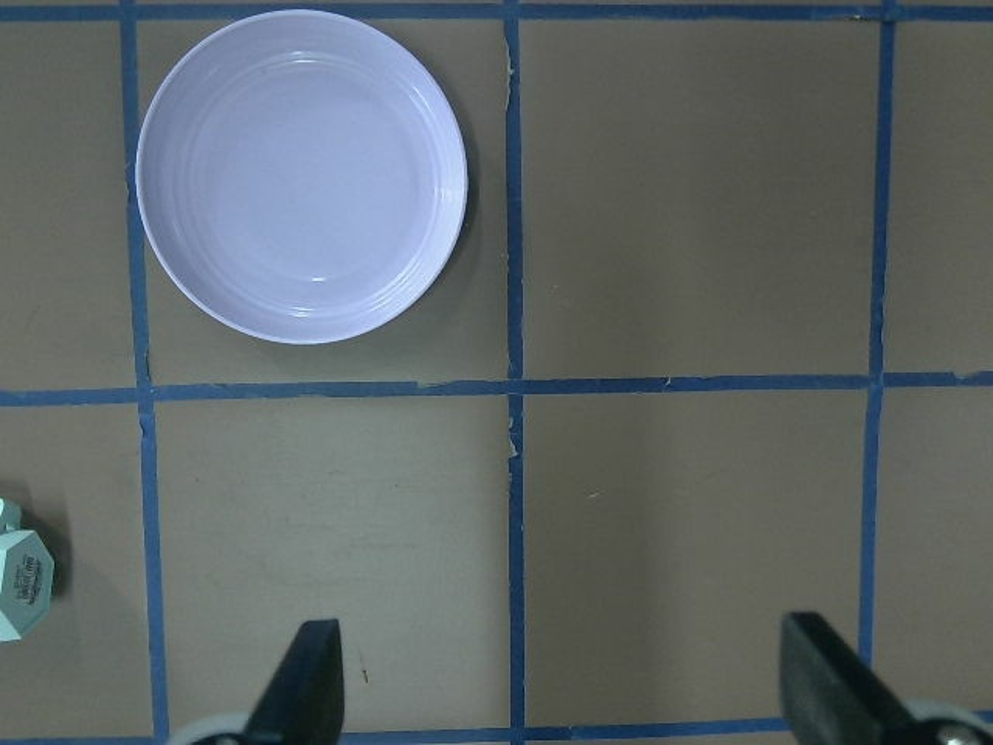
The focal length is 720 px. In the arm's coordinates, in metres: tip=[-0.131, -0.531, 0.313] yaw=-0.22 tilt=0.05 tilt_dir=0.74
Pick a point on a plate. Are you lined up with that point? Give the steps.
Plate: pixel (301, 179)
Where the gripper would land: (507, 428)
Gap right in the image ≈ -0.132 m
Gap up in the image ≈ 0.163 m
Image right, in the arm's axes = (cos(yaw), sin(yaw)) = (cos(-0.22), sin(-0.22)) = (0.976, -0.218)
Image up, in the arm's axes = (-sin(yaw), cos(yaw)) = (0.218, 0.976)
Move = gap right × image right + gap up × image up = -0.132 × (0.976, -0.218) + 0.163 × (0.218, 0.976) = (-0.093, 0.188) m
Goal = tip + move = (-0.131, -0.531) + (-0.093, 0.188) = (-0.224, -0.343) m
Length of the move = √((-0.093)² + 0.188²) = 0.210 m
Lined up (within 0.02 m)? 0.210 ≥ 0.02, so no
